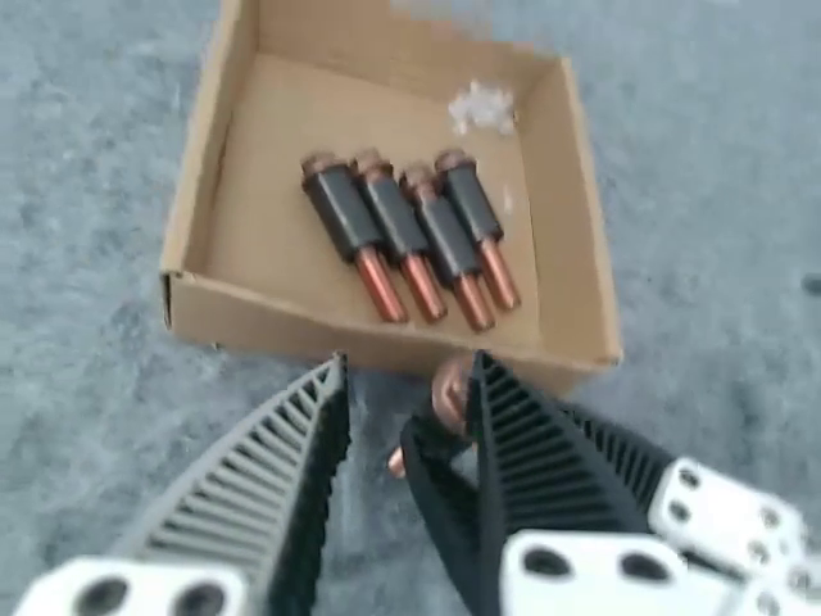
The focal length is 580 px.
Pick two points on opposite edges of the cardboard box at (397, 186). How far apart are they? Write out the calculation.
Actual span ≈ 16.0 cm
Edge pixels: (185, 157), (601, 215)
Span in the image = √((601 − 185)² + (215 − 157)²) = 420 px
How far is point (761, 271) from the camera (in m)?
0.318
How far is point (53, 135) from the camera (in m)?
0.219
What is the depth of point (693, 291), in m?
0.294
